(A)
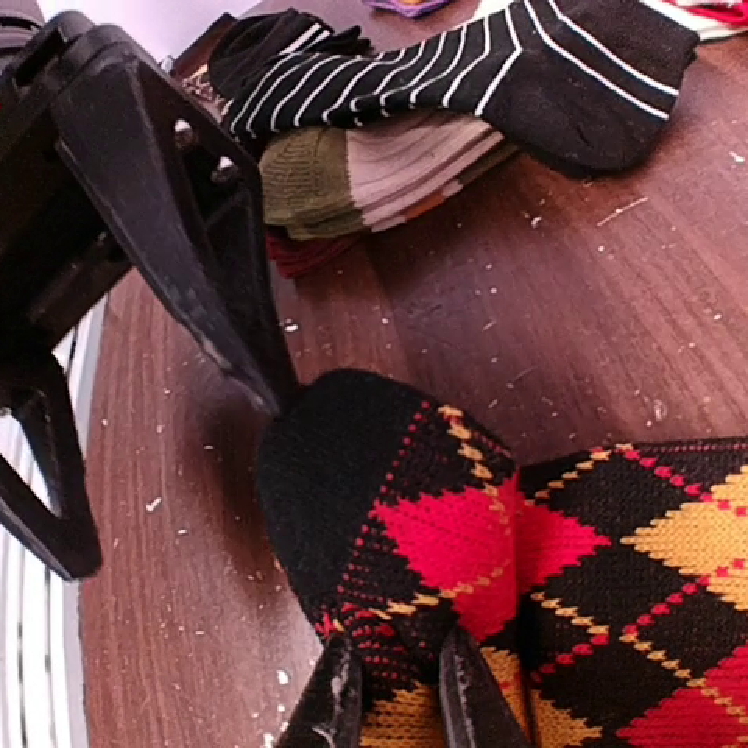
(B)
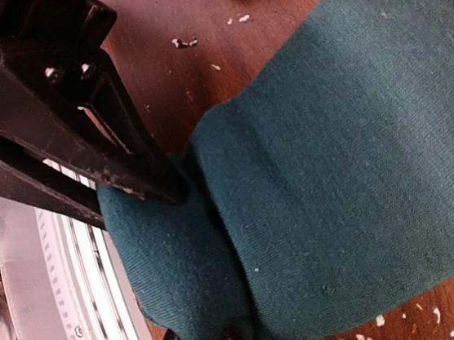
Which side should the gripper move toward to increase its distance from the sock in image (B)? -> Left
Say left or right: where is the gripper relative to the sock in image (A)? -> Left
